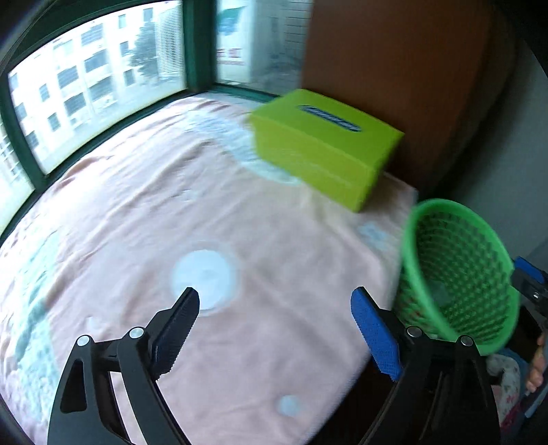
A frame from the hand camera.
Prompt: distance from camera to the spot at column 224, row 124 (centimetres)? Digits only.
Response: 43.4

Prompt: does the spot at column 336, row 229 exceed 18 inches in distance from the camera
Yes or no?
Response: no

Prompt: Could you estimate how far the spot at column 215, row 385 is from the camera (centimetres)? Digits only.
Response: 16.0

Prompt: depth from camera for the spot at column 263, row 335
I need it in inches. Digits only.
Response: 7.6

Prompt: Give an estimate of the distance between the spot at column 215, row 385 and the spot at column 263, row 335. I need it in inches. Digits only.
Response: 2.9

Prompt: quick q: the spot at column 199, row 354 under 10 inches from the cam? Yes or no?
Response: yes

